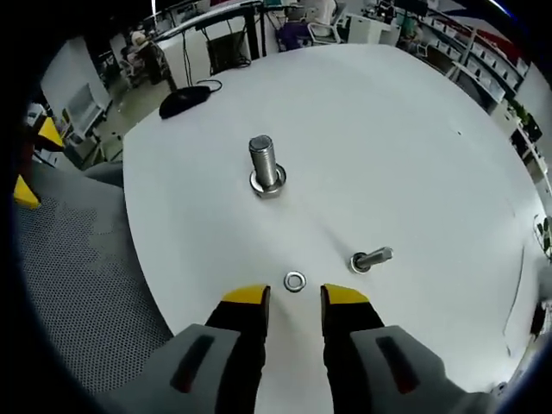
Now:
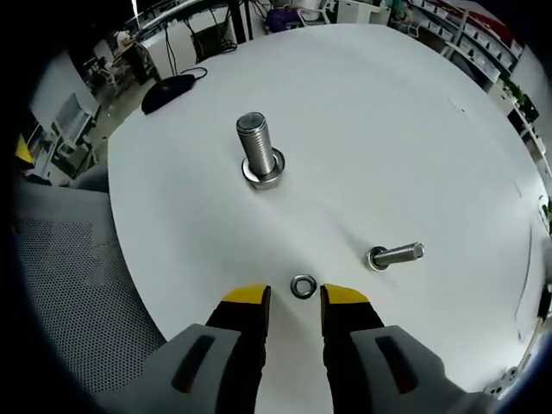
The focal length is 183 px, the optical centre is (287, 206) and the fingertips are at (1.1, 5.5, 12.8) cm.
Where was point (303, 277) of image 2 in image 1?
[295, 273]
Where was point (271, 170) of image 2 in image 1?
[274, 182]
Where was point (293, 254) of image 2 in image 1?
[288, 257]
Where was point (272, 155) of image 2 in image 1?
[276, 170]
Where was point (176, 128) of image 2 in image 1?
[191, 137]
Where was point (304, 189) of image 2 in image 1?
[301, 200]
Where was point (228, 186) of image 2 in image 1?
[236, 194]
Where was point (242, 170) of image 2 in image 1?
[250, 180]
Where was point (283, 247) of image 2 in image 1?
[280, 251]
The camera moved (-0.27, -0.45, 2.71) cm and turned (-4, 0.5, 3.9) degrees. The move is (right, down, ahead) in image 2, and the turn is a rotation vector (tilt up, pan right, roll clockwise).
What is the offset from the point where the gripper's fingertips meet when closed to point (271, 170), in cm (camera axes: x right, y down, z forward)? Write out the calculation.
In image 1: (274, 182)
Lens distortion: small
Corrected for the turn = (274, 182) rotated by (4, -0.5, -3.9) degrees = (270, 170)
Parallax in x = 270 - 271 = -1 px, too small to triangulate
Depth by eye ≈ 14.4 cm
Right of the camera = (x - centre x) * depth / focal length = (271 - 287) * 14.4 / 183 = -1.3 cm
Down from the camera = (y - centre y) * depth / focal length = (170 - 206) * 14.4 / 183 = -2.8 cm
Offset = (right, down, depth) - fingertips = (-1.3, -2.8, 14.4) - (1.1, 5.5, 12.8) = (-2.4, -8.3, 1.6) cm
Would closing now pinch that exact spot? no
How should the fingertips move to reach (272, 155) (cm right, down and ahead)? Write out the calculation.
In image 1: (276, 170)
Lens distortion: small
Corrected for the turn = (276, 170) rotated by (4, -0.5, -3.9) degrees = (271, 157)
Parallax in y = 157 - 155 = 2 px, too small to triangulate
Depth by eye ≈ 13.5 cm
Right of the camera = (x - centre x) * depth / focal length = (272 - 287) * 13.5 / 183 = -1.1 cm
Down from the camera = (y - centre y) * depth / focal length = (155 - 206) * 13.5 / 183 = -3.8 cm
Offset = (right, down, depth) - fingertips = (-1.1, -3.8, 13.5) - (1.1, 5.5, 12.8) = (-2.2, -9.3, 0.7) cm
Would closing now pinch that exact spot? no
